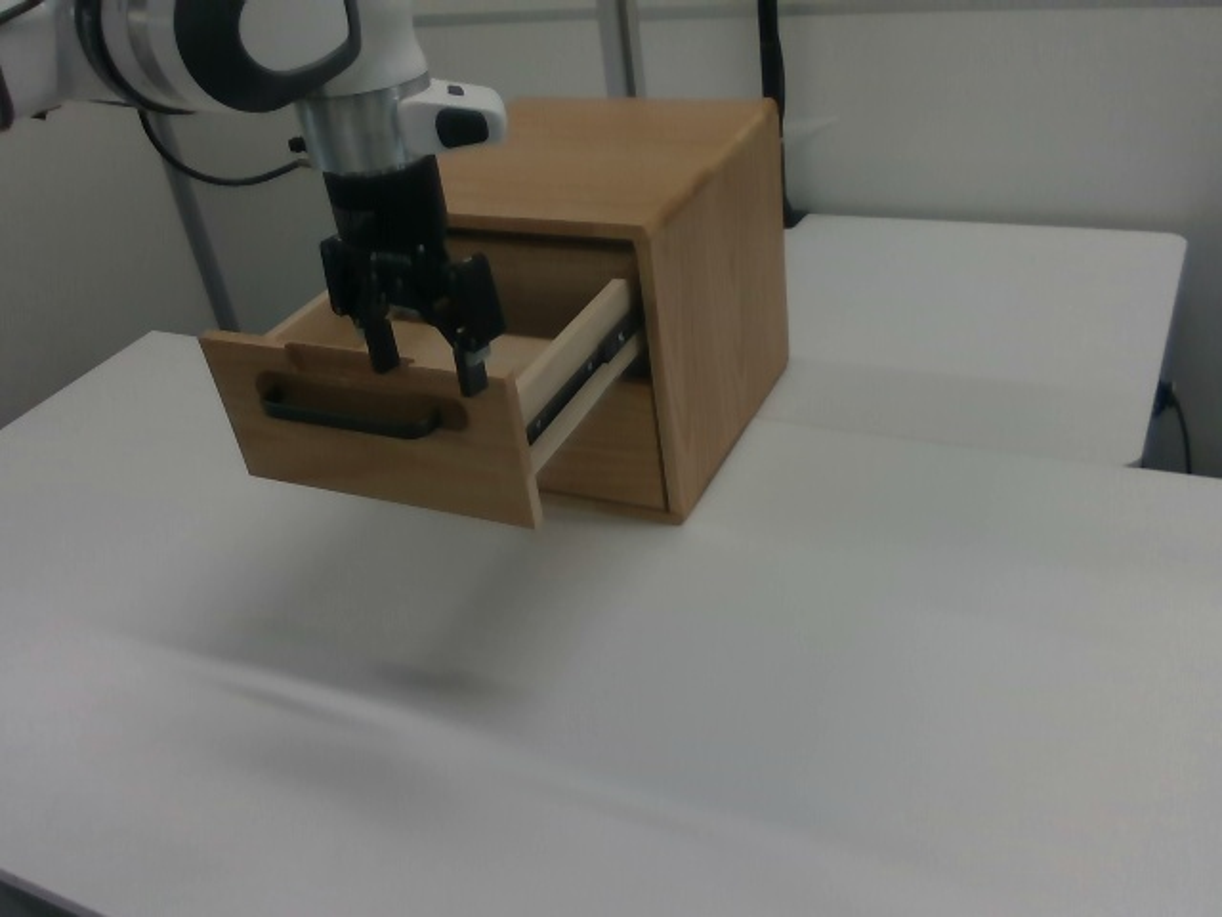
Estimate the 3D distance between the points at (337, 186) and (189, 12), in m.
0.16
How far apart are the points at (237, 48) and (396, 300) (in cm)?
22.9
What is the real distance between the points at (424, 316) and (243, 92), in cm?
20.3
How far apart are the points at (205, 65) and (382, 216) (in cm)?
15.9
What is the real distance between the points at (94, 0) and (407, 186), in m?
0.20
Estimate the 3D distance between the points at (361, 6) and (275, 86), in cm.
8.2
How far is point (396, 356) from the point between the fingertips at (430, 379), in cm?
4.4
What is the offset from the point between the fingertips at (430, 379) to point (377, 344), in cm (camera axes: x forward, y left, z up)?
0.8, 4.1, 2.6
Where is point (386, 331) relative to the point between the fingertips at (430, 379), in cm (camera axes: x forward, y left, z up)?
1.3, 3.5, 3.7
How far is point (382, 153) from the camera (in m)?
0.72
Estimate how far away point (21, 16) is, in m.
0.64
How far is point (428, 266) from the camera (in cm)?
77.5
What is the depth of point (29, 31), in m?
0.65
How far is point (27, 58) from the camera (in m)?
0.65
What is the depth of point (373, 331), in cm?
85.5
